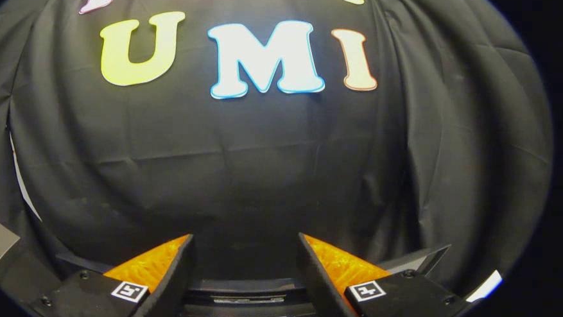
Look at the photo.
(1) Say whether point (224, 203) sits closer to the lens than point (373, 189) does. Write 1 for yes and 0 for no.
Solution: 1
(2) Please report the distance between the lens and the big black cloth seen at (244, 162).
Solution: 66.6 cm
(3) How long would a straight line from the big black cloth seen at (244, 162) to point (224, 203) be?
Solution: 17.9 cm
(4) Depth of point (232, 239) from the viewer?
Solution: 71.9 cm
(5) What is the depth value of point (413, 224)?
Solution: 66.5 cm
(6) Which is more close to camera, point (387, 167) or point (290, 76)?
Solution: point (290, 76)
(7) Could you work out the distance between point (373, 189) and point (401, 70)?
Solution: 58.1 cm
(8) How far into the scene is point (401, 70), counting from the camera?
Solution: 69.7 cm
